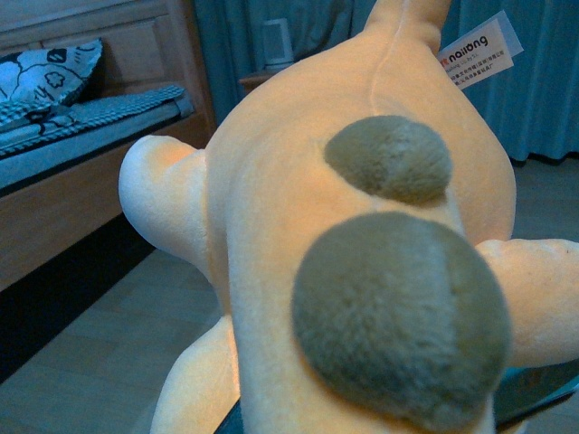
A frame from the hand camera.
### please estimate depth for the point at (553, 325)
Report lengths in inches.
The point at (553, 325) is at a depth of 3.7in.

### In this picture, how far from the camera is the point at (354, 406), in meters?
Looking through the camera, the point at (354, 406) is about 0.057m away.

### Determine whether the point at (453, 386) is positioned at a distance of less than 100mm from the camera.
yes

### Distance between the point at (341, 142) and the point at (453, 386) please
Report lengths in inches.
The real-world distance between the point at (341, 142) and the point at (453, 386) is approximately 1.9in.

